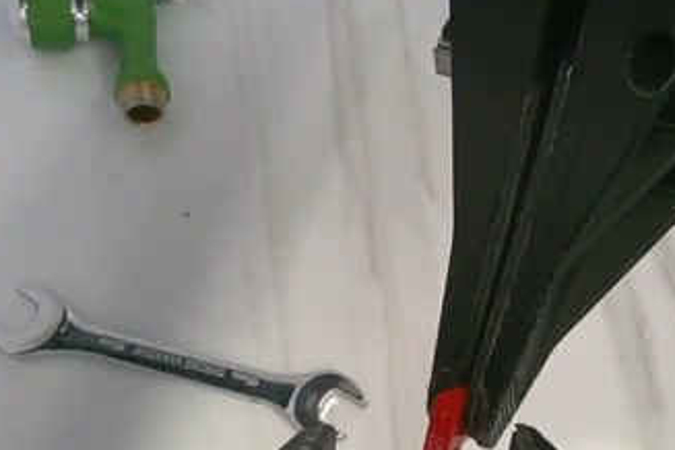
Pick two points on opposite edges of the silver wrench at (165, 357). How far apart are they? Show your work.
True size ≈ 15.7 cm
Edge pixels: (27, 324), (363, 406)
Size in the image = √((363 - 27)² + (406 - 324)²) = 346 px
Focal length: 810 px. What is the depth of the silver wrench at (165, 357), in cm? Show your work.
Depth = focal length · true size / size in the image = 810 · 15.7 / 346 = 36.8 cm
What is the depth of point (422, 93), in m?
0.455
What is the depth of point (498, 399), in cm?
16.0
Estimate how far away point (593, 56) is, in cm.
13.4
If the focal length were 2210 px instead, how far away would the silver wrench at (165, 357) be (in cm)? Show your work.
Depth = focal length · true size / size in the image = 2210 · 15.7 / 346 = 100.3 cm
